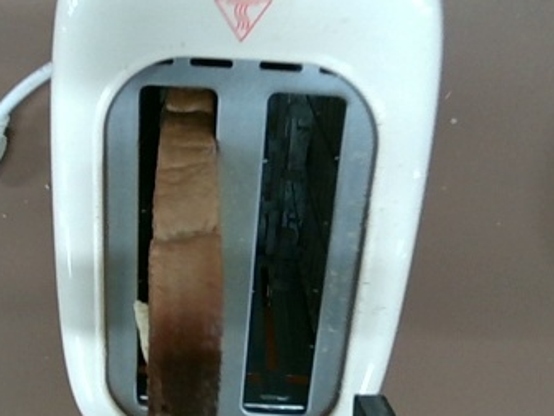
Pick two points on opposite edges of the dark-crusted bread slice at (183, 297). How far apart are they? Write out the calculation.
Actual size ≈ 1.8 cm
Edge pixels: (148, 297), (221, 298)
Apparent size = √((221 − 148)² + (298 − 297)²) = 73 px
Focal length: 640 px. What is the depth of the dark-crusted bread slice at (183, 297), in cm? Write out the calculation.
Distance = focal length × actual size / apparent size = 640 × 1.8 / 73 = 15.8 cm
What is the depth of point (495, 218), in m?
0.388
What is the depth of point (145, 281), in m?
0.236
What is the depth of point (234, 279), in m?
0.230
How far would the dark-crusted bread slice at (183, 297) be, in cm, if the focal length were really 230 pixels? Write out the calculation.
Distance = focal length × actual size / apparent size = 230 × 1.8 / 73 = 5.7 cm
